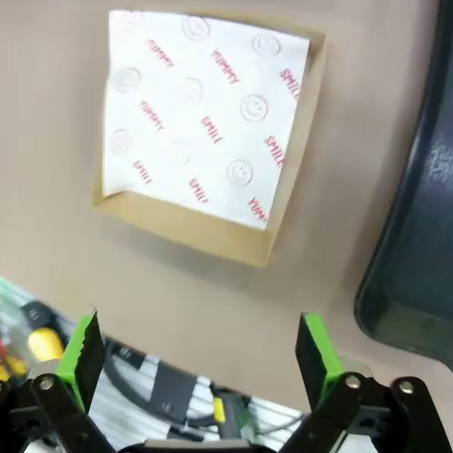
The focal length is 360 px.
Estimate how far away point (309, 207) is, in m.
0.232
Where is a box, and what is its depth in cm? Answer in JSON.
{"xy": [222, 237], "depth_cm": 23.8}
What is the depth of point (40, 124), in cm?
28.9
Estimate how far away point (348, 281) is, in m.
0.236
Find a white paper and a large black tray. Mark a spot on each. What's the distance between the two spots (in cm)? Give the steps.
White paper: pixel (204, 89), depth ≈ 22.7 cm
Large black tray: pixel (434, 287), depth ≈ 20.7 cm
Offset across the image ≈ 20.8 cm
Depth offset = 22.7 − 20.7 = 2.0 cm
Total distance = √(offset across the image² + depth offset²) = √(20.8² + 2.0²) = 20.9 cm
